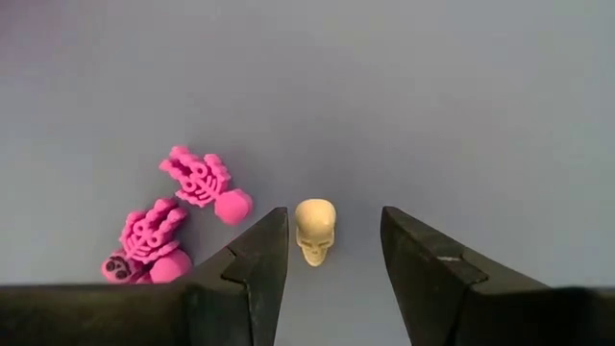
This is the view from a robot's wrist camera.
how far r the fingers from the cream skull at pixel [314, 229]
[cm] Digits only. 0.7
